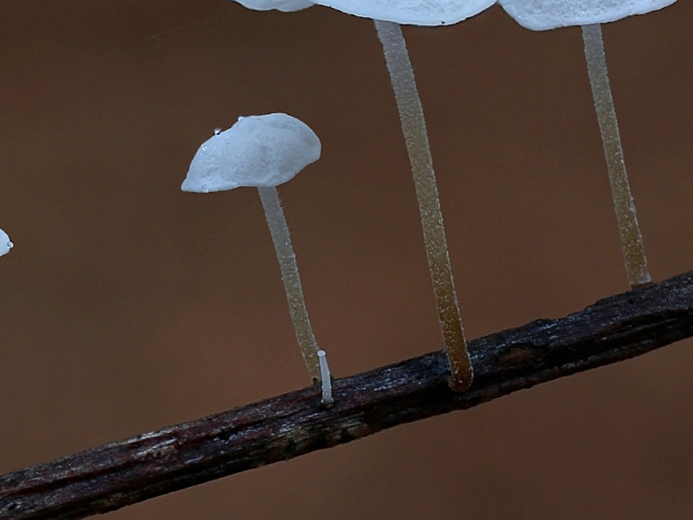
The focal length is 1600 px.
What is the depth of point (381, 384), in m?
0.06
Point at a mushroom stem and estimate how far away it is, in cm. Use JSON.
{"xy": [427, 201], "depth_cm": 5.7}
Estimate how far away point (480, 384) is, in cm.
6.1
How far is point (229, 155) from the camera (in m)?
0.06
